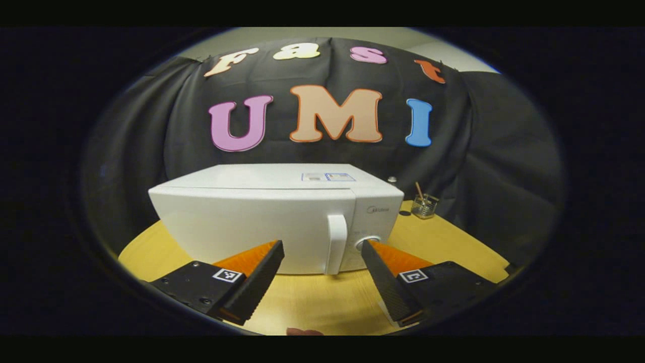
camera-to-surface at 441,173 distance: 21.9 inches
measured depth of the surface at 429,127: 21.5 inches
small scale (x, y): no small scale in view
